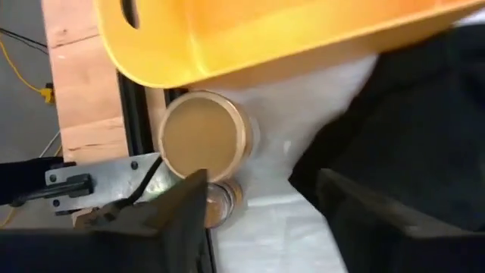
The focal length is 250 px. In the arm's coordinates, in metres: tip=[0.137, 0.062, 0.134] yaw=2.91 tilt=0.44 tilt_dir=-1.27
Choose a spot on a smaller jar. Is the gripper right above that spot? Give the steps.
Smaller jar: pixel (225, 202)
Going straight down, the gripper lands at: (288, 160)
Offset right in the image: about -0.051 m
Offset up in the image: about -0.035 m
Image right, in the arm's axes = (cos(yaw), sin(yaw)) = (cos(2.91), sin(2.91)) = (-0.973, 0.230)
Image up, in the arm's axes = (-sin(yaw), cos(yaw)) = (-0.230, -0.973)
Move = offset right * image right + offset up * image up = -0.051 * (-0.973, 0.230) + (-0.035) * (-0.230, -0.973) = (0.058, 0.022) m
Goal = tip + move = (0.137, 0.062) + (0.058, 0.022) = (0.195, 0.084) m
Length of the move = sqrt(0.058^2 + 0.022^2) = 0.062 m
Lined up (within 0.02 m)? 0.062 >= 0.02, so no
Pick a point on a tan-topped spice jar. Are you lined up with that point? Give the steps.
Tan-topped spice jar: pixel (205, 142)
Going straight down, the gripper lands at: (288, 160)
Offset right in the image: about -0.043 m
Offset up in the image: about 0.018 m
Image right, in the arm's axes = (cos(yaw), sin(yaw)) = (cos(2.91), sin(2.91)) = (-0.973, 0.230)
Image up, in the arm's axes = (-sin(yaw), cos(yaw)) = (-0.230, -0.973)
Move = offset right * image right + offset up * image up = -0.043 * (-0.973, 0.230) + 0.018 * (-0.230, -0.973) = (0.038, -0.027) m
Goal = tip + move = (0.137, 0.062) + (0.038, -0.027) = (0.175, 0.035) m
Length of the move = sqrt(0.038^2 + (-0.027)^2) = 0.047 m
Lined up (within 0.02 m)? 0.047 >= 0.02, so no
